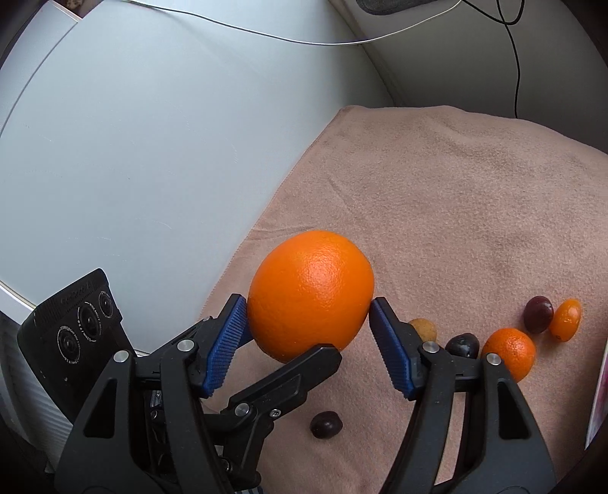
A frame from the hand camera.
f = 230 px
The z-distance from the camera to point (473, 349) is 10.0 cm.
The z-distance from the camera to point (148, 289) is 23.5 cm.
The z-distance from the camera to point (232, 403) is 7.7 cm.
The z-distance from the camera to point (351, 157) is 26.7 cm.
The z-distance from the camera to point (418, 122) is 22.4 cm.
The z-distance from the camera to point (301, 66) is 26.6 cm.
